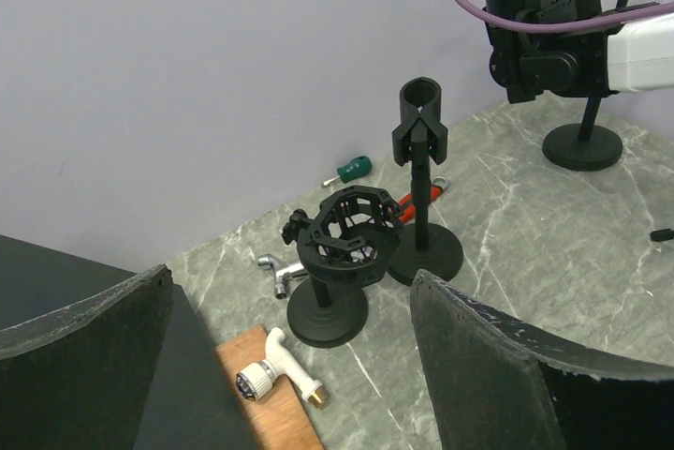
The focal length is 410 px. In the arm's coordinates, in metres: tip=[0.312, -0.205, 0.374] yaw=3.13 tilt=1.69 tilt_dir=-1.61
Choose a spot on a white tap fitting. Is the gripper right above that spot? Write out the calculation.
White tap fitting: at (255, 379)
Where the gripper would land: below the picture
Error right in the picture: about -0.115 m
Error up in the picture: about 0.114 m
Picture right, in the arm's axes = (cos(yaw), sin(yaw)) = (cos(3.13), sin(3.13)) = (-1.000, 0.012)
Picture up, in the arm's axes = (-sin(yaw), cos(yaw)) = (-0.012, -1.000)
Move = error right * picture right + error up * picture up = -0.115 * (-1.000, 0.012) + 0.114 * (-0.012, -1.000) = (0.114, -0.115) m
Target = tip + move = (0.312, -0.205) + (0.114, -0.115) = (0.426, -0.320) m
Distance to move = sqrt(0.114^2 + (-0.115)^2) = 0.162 m
Lined up (within 0.02 m)? 0.162 >= 0.02, so no
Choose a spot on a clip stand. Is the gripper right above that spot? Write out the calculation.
Clip stand: at (345, 247)
Where the gripper would land: below the picture
Error right in the picture: about 0.010 m
Error up in the picture: about 0.139 m
Picture right, in the arm's axes = (cos(yaw), sin(yaw)) = (cos(3.13), sin(3.13)) = (-1.000, 0.012)
Picture up, in the arm's axes = (-sin(yaw), cos(yaw)) = (-0.012, -1.000)
Move = error right * picture right + error up * picture up = 0.010 * (-1.000, 0.012) + 0.139 * (-0.012, -1.000) = (-0.012, -0.139) m
Target = tip + move = (0.312, -0.205) + (-0.012, -0.139) = (0.300, -0.344) m
Distance to move = sqrt((-0.012)^2 + (-0.139)^2) = 0.140 m
Lined up (within 0.02 m)? 0.140 >= 0.02, so no
